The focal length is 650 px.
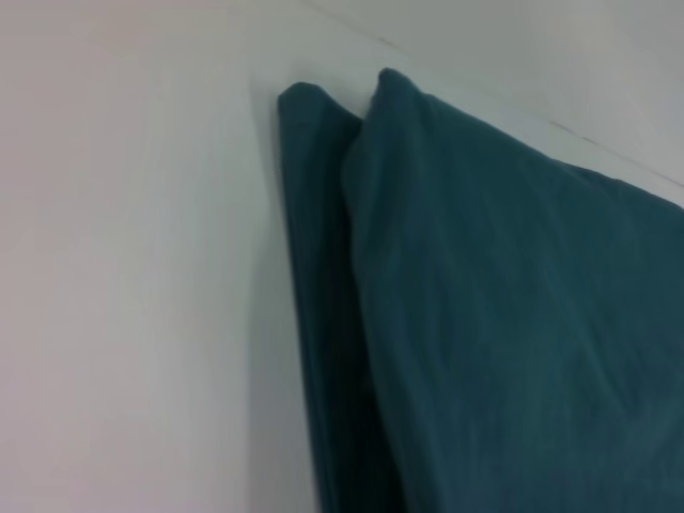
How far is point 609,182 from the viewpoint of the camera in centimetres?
42.8

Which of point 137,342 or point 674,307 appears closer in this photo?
point 137,342

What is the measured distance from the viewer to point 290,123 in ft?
0.93

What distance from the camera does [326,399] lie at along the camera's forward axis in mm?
221

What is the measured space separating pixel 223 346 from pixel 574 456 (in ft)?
0.50

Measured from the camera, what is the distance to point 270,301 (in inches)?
9.06

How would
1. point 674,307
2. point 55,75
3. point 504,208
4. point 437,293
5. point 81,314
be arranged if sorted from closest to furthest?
1. point 81,314
2. point 55,75
3. point 437,293
4. point 504,208
5. point 674,307

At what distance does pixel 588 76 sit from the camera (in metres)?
0.53

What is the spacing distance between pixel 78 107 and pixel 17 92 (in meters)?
0.02

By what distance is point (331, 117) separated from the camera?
298 millimetres

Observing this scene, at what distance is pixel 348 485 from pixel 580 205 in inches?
9.64

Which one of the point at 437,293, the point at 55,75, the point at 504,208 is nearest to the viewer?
the point at 55,75

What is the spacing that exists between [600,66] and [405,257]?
0.39 metres

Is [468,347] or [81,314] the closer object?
[81,314]

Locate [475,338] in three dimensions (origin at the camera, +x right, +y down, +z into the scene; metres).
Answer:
(0.057, 0.031, 0.263)

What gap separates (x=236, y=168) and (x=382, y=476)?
0.13 metres

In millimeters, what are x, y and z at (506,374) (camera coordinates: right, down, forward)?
(69, 46, 264)

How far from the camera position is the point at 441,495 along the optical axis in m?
0.21

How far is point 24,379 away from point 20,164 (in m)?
0.07

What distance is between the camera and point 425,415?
0.23 m

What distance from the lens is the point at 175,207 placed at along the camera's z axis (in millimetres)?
228

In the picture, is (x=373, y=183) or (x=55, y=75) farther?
(x=373, y=183)

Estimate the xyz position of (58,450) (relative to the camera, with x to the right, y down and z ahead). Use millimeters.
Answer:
(-70, 48, 167)
